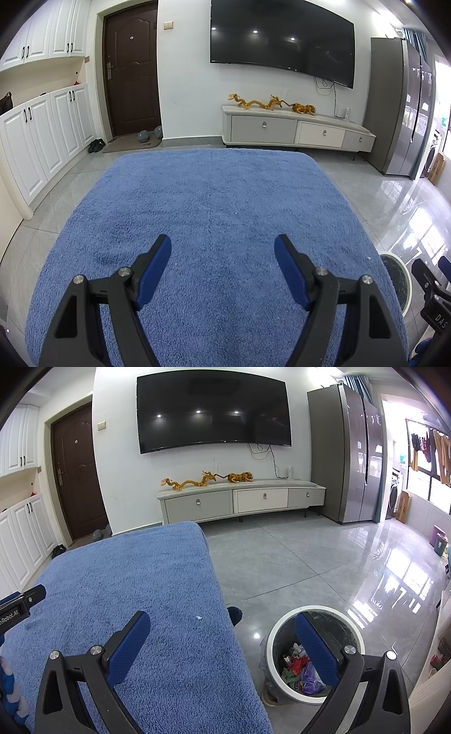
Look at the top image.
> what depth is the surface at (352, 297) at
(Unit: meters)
0.054 m
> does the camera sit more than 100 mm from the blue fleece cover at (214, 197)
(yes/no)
yes
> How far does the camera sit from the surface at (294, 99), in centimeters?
143.3 cm
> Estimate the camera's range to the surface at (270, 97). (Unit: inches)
56.1 in
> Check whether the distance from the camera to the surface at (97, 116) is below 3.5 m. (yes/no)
yes
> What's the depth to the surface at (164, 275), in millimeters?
187 mm
